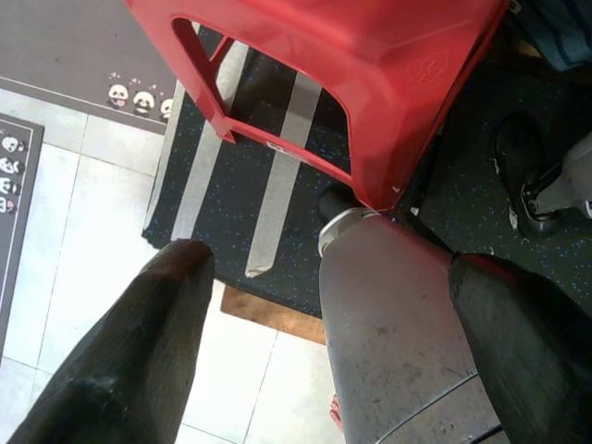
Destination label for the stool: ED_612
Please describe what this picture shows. The picture shows a red stool standing on a black mat with pale stripes, with dark gripper fingers in the foreground and grey mats decorated with small pandas at the left.
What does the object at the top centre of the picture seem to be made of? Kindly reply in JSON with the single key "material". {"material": "plastic"}
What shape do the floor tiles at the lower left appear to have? The floor tiles appear to be rectangular with straight edges.
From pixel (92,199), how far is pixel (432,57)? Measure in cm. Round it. 80 cm
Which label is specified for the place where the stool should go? ED_612
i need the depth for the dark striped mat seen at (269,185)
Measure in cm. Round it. 65 cm
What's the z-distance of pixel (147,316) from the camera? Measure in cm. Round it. 6 cm
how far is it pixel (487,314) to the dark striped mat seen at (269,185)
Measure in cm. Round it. 58 cm
